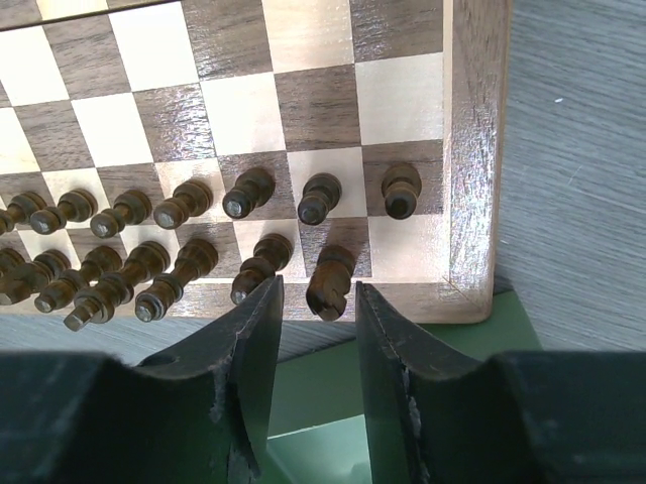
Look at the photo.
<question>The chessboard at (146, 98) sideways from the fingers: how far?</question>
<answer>7.0 centimetres left</answer>
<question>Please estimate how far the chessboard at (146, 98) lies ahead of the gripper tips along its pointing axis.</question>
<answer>about 6.5 centimetres</answer>
